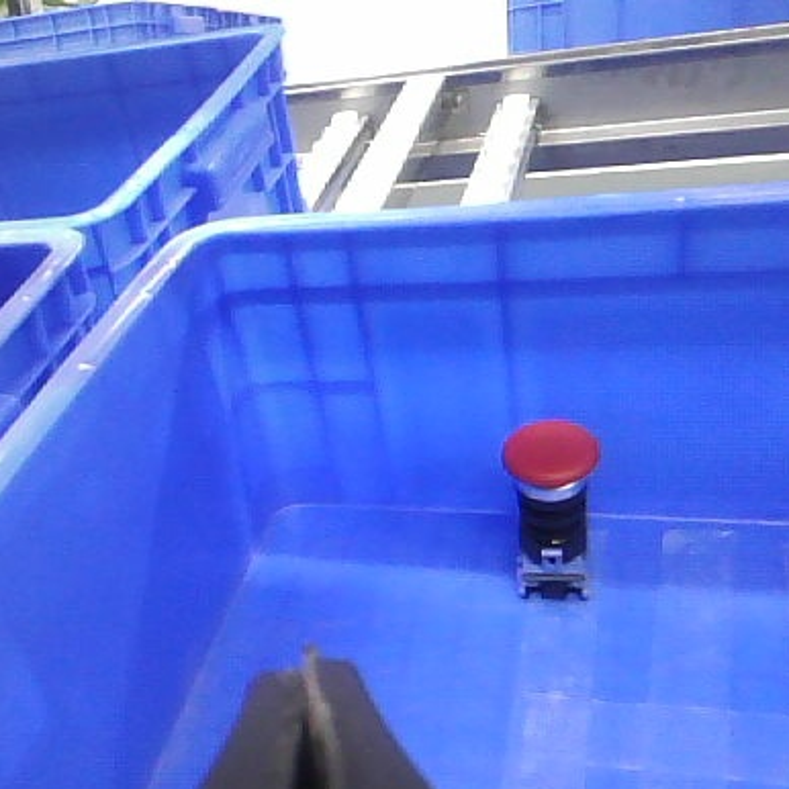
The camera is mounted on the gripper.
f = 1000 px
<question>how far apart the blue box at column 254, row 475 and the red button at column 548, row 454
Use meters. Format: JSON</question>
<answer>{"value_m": 0.158}</answer>
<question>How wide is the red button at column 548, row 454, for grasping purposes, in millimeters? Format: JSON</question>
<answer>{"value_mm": 38}</answer>
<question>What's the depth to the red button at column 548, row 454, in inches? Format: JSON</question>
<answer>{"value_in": 16.5}</answer>
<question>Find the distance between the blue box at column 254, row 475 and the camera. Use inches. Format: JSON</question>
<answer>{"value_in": 20.2}</answer>
